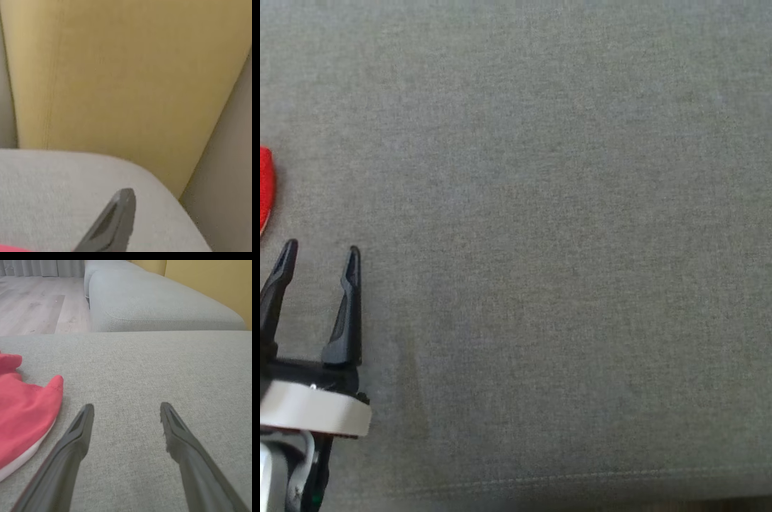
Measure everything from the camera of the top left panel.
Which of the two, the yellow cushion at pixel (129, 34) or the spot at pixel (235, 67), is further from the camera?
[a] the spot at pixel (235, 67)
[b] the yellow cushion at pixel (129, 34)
[a] the spot at pixel (235, 67)
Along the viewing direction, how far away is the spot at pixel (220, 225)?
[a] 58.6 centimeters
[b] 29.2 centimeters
[a] 58.6 centimeters
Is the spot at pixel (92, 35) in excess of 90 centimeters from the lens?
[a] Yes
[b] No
[b] No
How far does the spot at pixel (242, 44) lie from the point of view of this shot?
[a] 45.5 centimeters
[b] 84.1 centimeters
[a] 45.5 centimeters
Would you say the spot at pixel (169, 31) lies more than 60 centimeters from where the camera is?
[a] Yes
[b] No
[b] No
